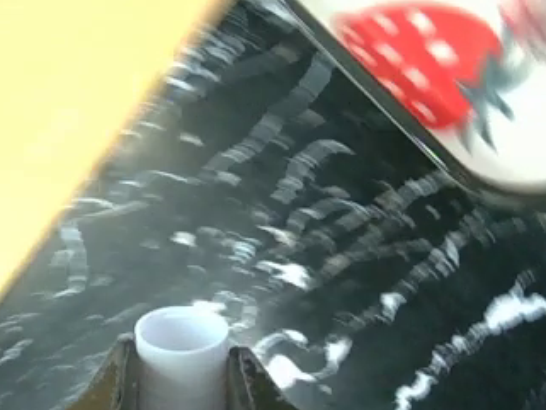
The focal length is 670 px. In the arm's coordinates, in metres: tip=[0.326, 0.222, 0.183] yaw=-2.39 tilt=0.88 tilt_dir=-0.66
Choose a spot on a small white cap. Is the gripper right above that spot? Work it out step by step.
Small white cap: pixel (182, 347)
Spot straight below the gripper: (185, 359)
Offset right in the image ≈ 0.002 m
Offset up in the image ≈ 0.004 m
Image right, in the arm's axes = (cos(yaw), sin(yaw)) = (cos(-2.39), sin(-2.39)) = (-0.731, -0.683)
Image up, in the arm's axes = (-sin(yaw), cos(yaw)) = (0.683, -0.731)
Move = offset right × image right + offset up × image up = 0.002 × (-0.731, -0.683) + 0.004 × (0.683, -0.731) = (0.001, -0.004) m
New position = tip + move = (0.326, 0.222) + (0.001, -0.004) = (0.327, 0.218) m
Distance to move = √(0.001² + (-0.004)²) = 0.004 m
Lined up (within 0.02 m)? 0.004 < 0.02, so yes
